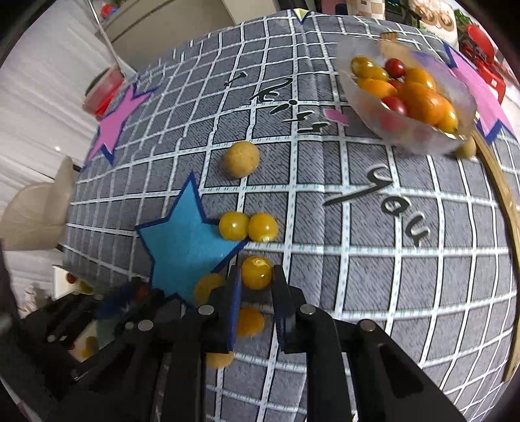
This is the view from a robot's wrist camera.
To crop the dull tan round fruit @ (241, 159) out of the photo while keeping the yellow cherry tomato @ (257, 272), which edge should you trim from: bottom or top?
top
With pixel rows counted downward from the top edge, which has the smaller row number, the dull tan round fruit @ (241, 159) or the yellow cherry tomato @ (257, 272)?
the dull tan round fruit
